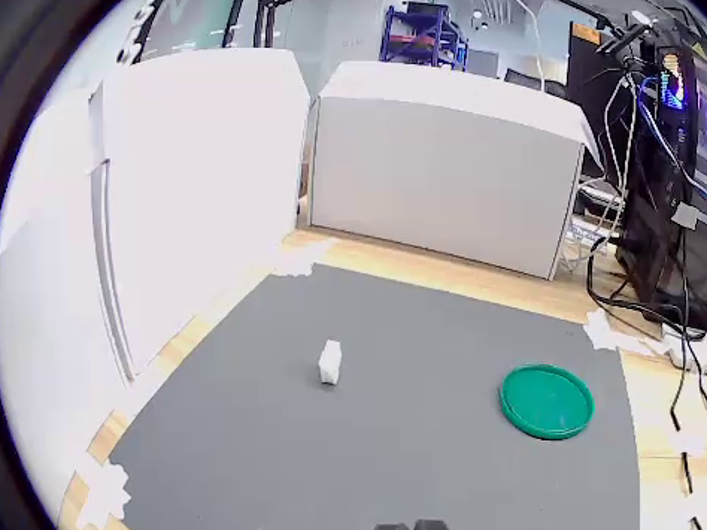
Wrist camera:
Input: Find which of point x=184, y=509 and point x=440, y=384 lies farther from the camera. Answer in JSON.
Output: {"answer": "point x=440, y=384"}
Input: Can you see whether point x=164, y=206 or point x=237, y=72 is farther from the camera? Answer in JSON.
Output: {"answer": "point x=237, y=72"}
Input: Say which is nearer to the lens: point x=618, y=381 or point x=425, y=430. Answer in JSON.
Output: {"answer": "point x=425, y=430"}
Input: So is point x=489, y=509 further from the camera than 49 cm, would you say? Answer in JSON.
Output: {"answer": false}
